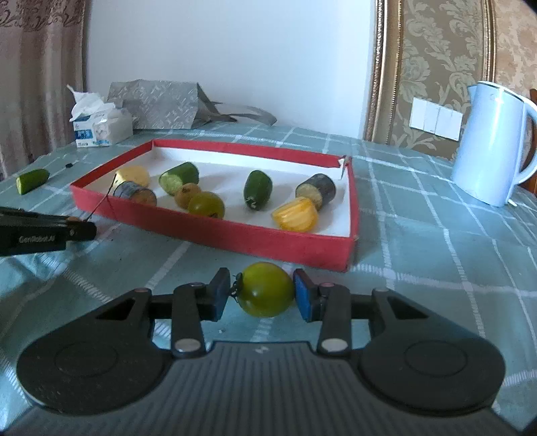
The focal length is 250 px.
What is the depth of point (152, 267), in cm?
18.9
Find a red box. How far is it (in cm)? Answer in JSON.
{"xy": [327, 252], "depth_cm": 18.5}
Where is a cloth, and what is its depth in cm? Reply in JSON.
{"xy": [457, 255], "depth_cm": 21.1}
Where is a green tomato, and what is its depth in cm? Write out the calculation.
Pixel: (265, 294)
Endpoints: (260, 317), (273, 264)
Apparent size = sqrt((273 - 260)**2 + (317 - 264)**2) = 55 px
True size ~ 2.9 cm
Depth = focal length * true size / apparent size = 250 * 2.9 / 55 = 13.2 cm
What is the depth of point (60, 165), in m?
0.385
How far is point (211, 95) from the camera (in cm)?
80.3
